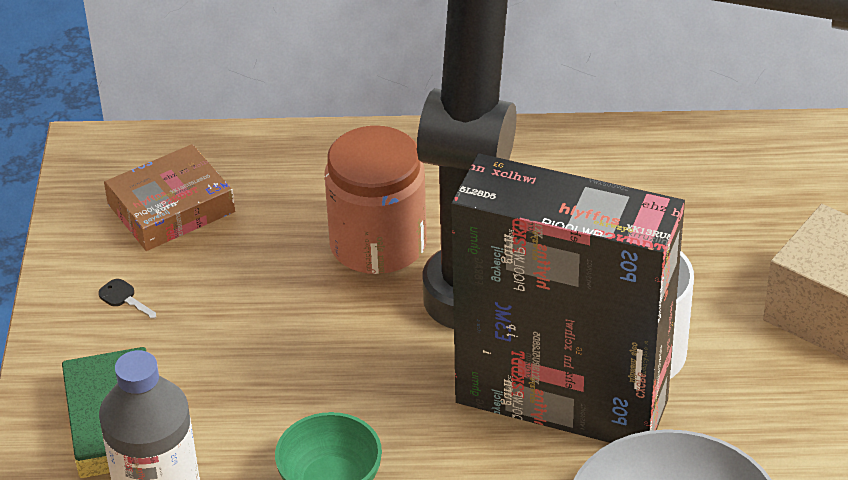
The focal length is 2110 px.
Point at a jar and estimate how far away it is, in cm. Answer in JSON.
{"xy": [375, 200], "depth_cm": 172.3}
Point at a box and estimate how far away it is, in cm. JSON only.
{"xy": [169, 197], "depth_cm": 181.9}
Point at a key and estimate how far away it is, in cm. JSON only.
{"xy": [122, 296], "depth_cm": 176.8}
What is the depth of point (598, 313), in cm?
155.0
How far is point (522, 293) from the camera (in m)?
1.564
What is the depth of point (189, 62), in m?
2.243
